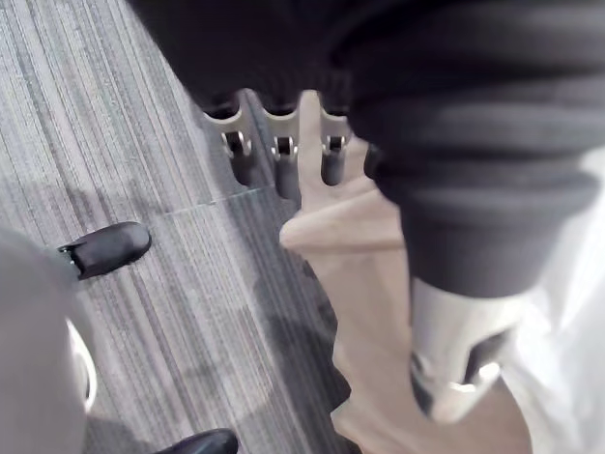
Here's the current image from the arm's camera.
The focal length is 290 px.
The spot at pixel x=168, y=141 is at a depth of 21.9 inches.
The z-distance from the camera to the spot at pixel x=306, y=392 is 23.9 inches.
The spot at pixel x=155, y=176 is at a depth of 21.4 inches.
